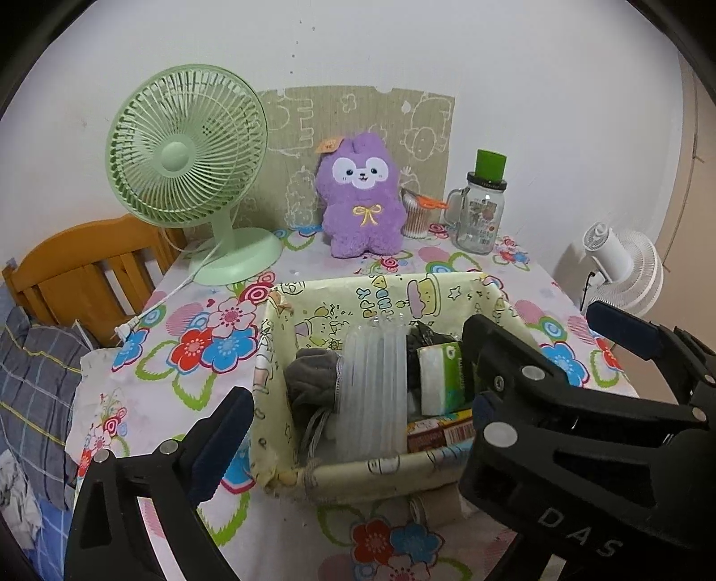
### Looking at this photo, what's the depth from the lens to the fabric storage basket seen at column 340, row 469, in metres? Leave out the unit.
0.113

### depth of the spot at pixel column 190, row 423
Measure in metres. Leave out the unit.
0.217

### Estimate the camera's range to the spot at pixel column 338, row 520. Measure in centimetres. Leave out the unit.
16.5

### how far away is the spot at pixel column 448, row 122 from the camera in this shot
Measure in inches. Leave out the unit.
16.7

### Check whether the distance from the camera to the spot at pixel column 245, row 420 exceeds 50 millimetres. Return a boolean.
true

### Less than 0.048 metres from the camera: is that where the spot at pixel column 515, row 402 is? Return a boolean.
false

